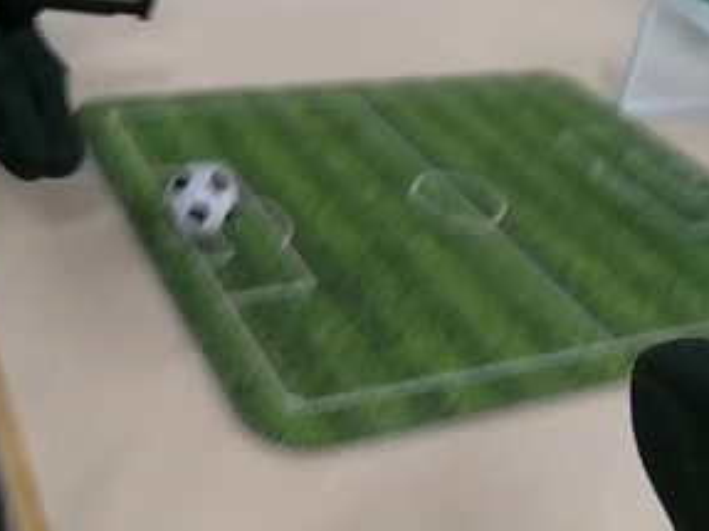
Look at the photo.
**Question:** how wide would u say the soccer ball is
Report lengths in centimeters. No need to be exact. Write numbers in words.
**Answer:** two centimetres

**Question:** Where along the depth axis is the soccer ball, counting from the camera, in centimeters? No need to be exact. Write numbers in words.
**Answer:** thirty-one centimetres

